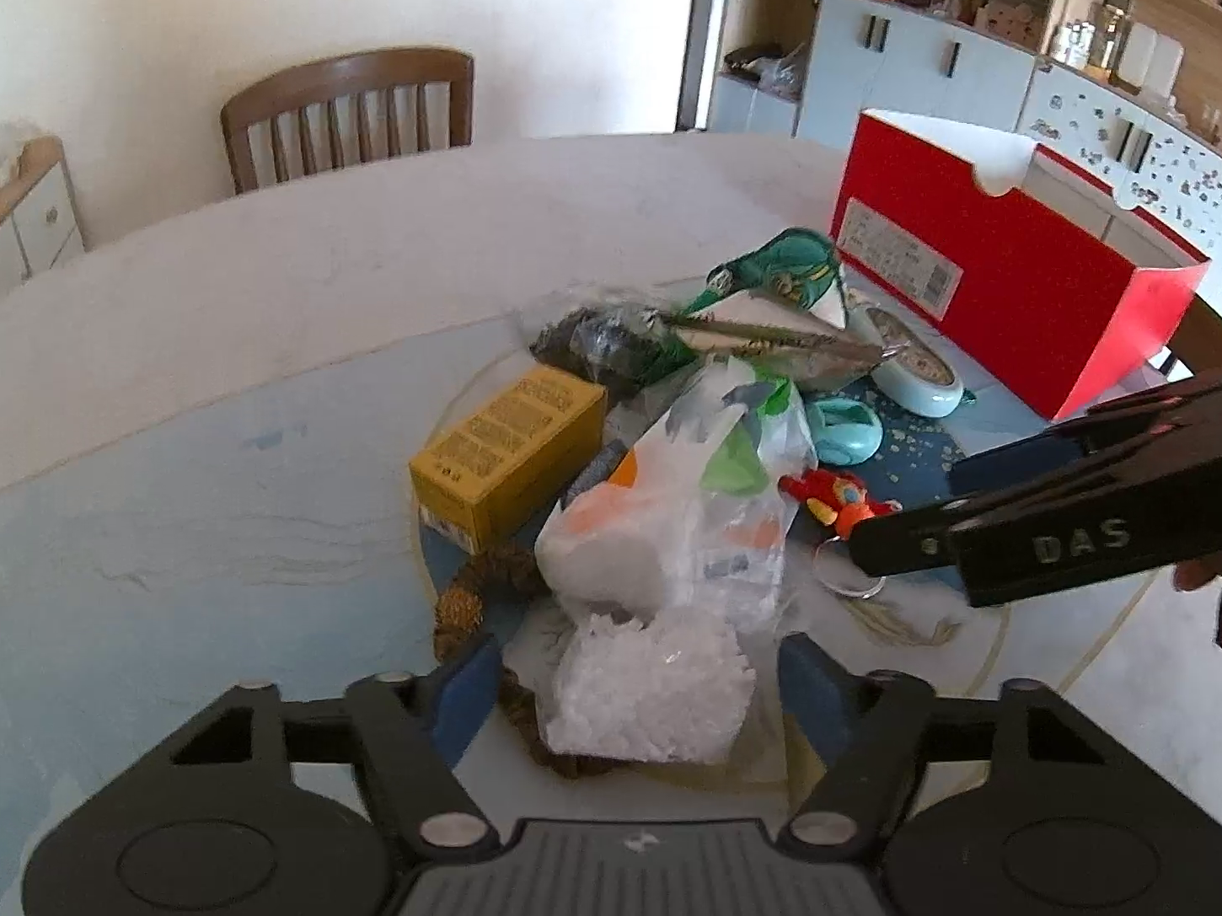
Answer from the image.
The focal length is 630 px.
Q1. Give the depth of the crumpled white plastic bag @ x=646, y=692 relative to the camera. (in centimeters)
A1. 14.7 centimeters

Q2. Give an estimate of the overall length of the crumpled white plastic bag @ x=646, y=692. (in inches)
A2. 2.0 inches

